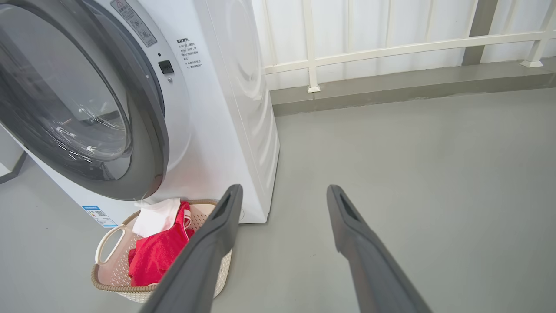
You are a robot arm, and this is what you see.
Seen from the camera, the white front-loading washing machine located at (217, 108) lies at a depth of 42.5cm.
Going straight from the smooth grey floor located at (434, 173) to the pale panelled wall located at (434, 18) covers 89.1cm.
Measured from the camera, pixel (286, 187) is 76.4cm away.
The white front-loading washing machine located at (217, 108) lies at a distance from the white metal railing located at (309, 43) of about 89.8cm.
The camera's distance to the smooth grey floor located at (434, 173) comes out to 67.2cm.
